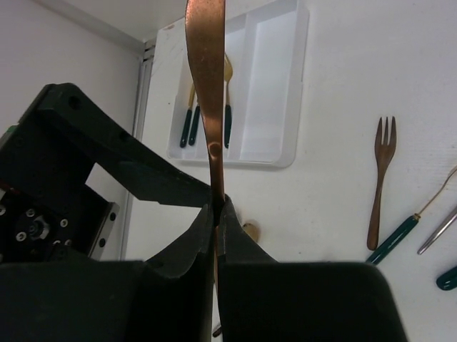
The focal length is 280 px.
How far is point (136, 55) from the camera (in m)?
0.850
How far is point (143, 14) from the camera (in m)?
0.676
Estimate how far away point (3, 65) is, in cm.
60.9
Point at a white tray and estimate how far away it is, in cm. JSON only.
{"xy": [265, 38], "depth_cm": 49.5}
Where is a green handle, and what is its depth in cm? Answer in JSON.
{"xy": [381, 252], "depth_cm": 32.9}
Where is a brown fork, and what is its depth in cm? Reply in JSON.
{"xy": [384, 147], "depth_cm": 34.7}
